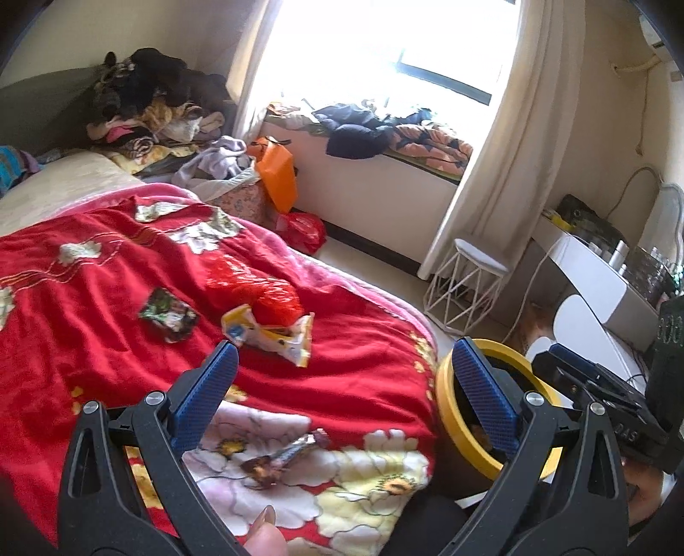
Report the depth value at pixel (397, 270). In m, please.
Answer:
approx. 1.693 meters
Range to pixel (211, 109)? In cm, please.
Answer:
approx. 139.2 centimeters
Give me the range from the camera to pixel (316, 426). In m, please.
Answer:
approx. 0.219 meters
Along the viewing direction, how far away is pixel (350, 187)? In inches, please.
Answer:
approx. 64.2 inches
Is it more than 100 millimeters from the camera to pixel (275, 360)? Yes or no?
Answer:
yes
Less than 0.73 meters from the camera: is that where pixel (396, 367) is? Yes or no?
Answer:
yes
